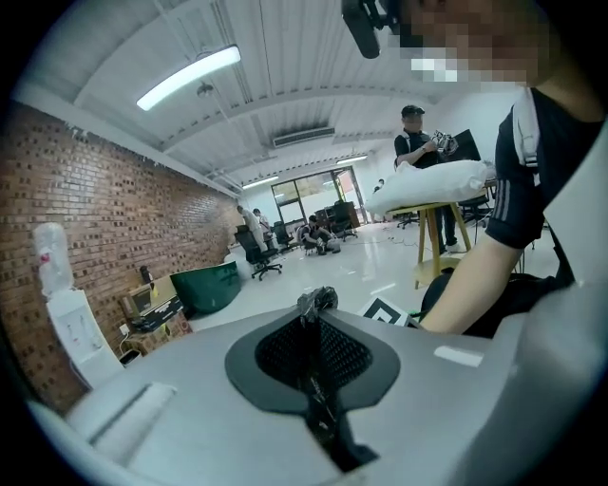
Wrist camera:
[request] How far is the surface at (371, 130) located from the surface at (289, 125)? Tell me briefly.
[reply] Close to 2.37 metres.
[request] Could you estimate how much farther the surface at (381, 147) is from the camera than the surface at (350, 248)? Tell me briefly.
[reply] My estimate is 1.30 metres.
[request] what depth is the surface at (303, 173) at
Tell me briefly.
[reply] I'd estimate 4.91 metres.
